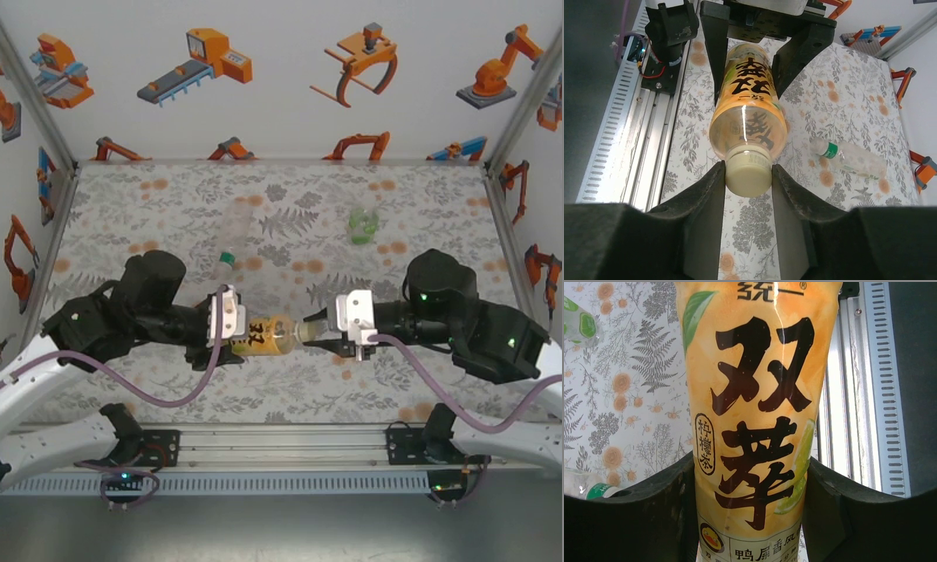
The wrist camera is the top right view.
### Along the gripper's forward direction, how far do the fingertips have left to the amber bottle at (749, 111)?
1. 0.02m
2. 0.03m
2.

